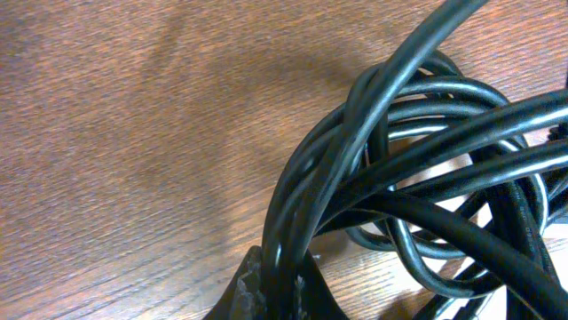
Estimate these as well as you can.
### As seen in the photo, which lies farther from the camera: the spot at (x=434, y=248) or the spot at (x=534, y=76)?
spot at (x=534, y=76)

### As seen in the photo, which lies farther from the camera: the spot at (x=139, y=76) or the spot at (x=349, y=226)?
spot at (x=139, y=76)

### What's the z-distance of the spot at (x=114, y=101) from the camera? (in centimetres) Just the number.
12.8

### What is the direct line distance between the spot at (x=139, y=76) and the spot at (x=114, y=101)? (in centimetres) Just the number.
1.6

### Camera distance of the spot at (x=106, y=287)? (in centimetres) Just the number.
12.9

### Distance of the spot at (x=504, y=76) from the lens? (in centimetres) Just the number.
13.6

